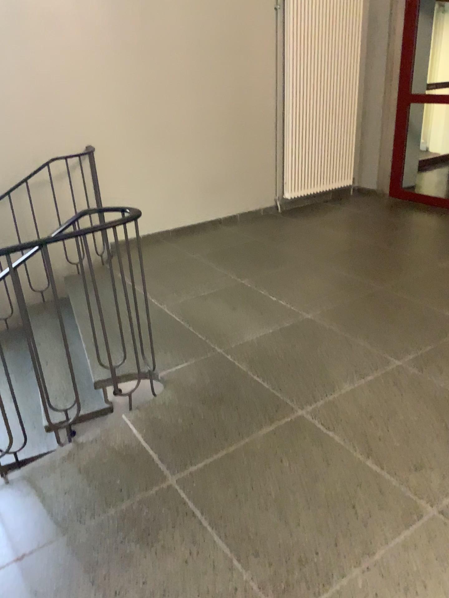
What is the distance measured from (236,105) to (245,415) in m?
3.44

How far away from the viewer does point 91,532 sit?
68.5 inches

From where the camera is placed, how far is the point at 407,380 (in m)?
2.46

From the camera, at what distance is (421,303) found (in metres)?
3.21

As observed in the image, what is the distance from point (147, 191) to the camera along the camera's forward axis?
453cm

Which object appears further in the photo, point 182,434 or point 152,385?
point 152,385

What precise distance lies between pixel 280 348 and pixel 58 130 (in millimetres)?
2564

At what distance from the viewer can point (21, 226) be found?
3.86m

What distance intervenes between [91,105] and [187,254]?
1442 mm

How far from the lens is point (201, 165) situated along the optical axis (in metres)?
4.78

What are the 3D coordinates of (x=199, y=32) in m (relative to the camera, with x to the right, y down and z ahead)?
(-0.22, -2.28, 4.35)

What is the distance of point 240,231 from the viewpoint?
4.79m

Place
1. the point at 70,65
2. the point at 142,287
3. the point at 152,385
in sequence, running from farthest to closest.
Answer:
the point at 70,65 > the point at 152,385 > the point at 142,287

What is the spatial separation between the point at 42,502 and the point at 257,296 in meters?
1.95

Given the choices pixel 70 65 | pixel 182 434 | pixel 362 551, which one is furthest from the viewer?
pixel 70 65

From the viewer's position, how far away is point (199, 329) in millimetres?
3047

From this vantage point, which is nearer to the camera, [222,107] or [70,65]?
[70,65]

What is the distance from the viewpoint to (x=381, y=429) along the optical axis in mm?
2145

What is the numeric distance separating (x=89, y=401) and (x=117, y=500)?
3.01ft

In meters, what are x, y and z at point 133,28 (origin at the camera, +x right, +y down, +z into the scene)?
(-0.73, -2.15, 4.02)

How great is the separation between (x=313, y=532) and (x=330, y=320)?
1553 mm

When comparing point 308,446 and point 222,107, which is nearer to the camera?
point 308,446

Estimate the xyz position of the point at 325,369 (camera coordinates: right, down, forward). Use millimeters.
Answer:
(531, 401, 2594)
